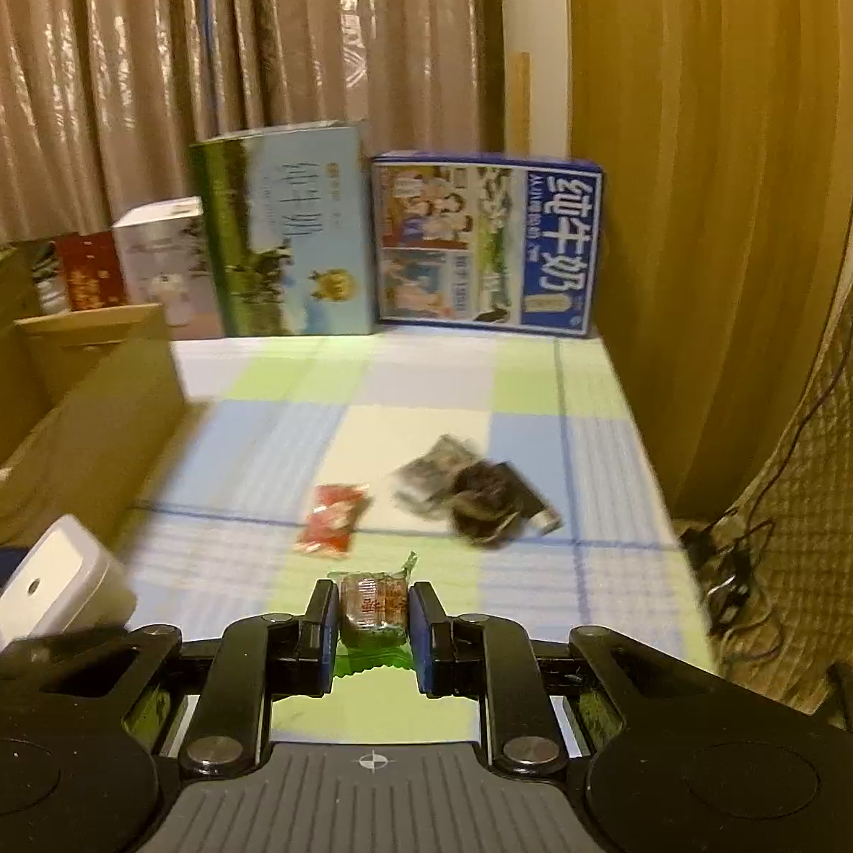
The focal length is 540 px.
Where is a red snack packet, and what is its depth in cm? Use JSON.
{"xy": [327, 531], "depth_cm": 42.1}
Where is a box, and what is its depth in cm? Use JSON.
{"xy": [283, 192], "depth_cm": 57.6}
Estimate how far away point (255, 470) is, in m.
0.50
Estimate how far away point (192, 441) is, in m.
0.54
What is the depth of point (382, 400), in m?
0.57
